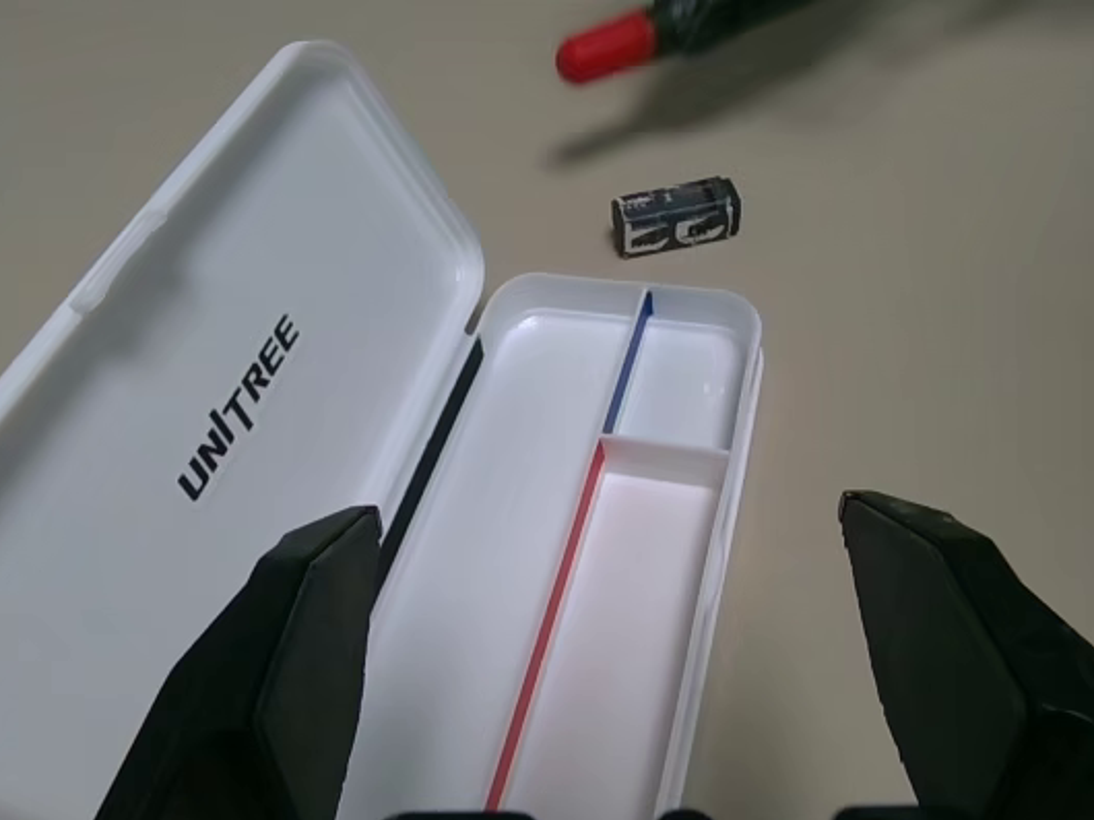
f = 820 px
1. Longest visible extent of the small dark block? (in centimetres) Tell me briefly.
I'd put the small dark block at 4.4 centimeters.
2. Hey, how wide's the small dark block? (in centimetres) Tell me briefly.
Something like 2.0 centimeters.
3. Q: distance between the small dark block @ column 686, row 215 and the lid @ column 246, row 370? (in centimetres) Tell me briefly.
Approximately 16.2 centimeters.
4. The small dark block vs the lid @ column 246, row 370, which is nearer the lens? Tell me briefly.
The lid is closest.
